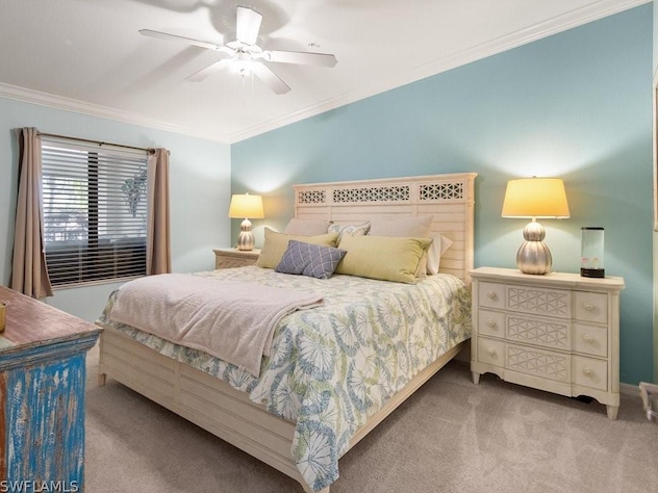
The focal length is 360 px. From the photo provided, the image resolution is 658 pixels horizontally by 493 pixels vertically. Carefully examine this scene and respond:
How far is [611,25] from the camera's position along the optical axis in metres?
2.48

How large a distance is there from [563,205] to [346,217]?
1.96 m

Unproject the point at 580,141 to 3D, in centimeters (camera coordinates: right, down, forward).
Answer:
(182, -76, 261)

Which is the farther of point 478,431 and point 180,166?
point 180,166

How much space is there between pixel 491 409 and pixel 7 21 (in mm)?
4093

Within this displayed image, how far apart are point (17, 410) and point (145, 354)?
1.57 meters

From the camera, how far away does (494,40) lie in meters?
2.86

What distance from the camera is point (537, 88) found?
2.77 metres

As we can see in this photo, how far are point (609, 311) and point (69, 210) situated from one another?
4.69m

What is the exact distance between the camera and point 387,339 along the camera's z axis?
1960 mm

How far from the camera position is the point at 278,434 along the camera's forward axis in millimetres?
1575

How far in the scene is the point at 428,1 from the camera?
2345 millimetres

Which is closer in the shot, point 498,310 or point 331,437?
point 331,437

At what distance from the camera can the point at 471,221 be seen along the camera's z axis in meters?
3.04

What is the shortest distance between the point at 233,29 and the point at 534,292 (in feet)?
9.15

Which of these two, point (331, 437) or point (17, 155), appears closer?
point (331, 437)

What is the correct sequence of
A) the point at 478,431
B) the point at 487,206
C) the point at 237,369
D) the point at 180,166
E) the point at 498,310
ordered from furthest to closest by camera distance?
the point at 180,166 → the point at 487,206 → the point at 498,310 → the point at 478,431 → the point at 237,369

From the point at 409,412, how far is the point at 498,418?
52 centimetres

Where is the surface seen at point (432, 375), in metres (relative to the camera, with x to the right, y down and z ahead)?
(0.78, 0.98, 2.72)

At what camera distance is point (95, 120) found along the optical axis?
3871 millimetres

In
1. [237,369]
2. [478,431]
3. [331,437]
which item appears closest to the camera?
[331,437]

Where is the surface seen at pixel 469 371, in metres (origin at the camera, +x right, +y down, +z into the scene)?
(1.13, 1.01, 2.90)

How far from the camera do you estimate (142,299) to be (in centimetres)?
222
